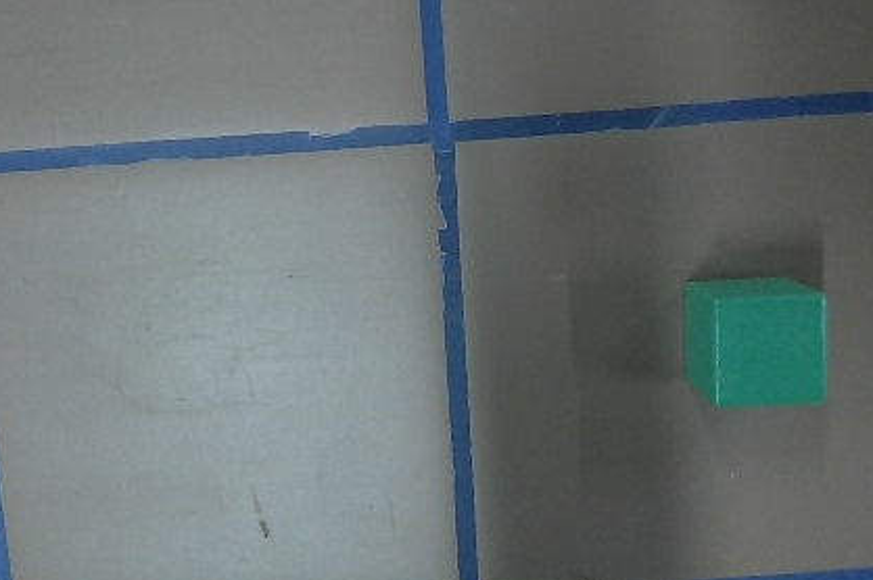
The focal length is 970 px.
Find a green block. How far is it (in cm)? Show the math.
Location: (757, 330)
Edge pixels: (686, 342), (826, 342)
Size in the image = 826 - 686 = 140 px
Physical size ≈ 6.2 cm
Depth = focal length × physical size / size in the image = 970 × 6.2 / 140 = 43.0 cm
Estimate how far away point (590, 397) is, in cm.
47.8
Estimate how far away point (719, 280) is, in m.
0.463
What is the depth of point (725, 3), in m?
0.446
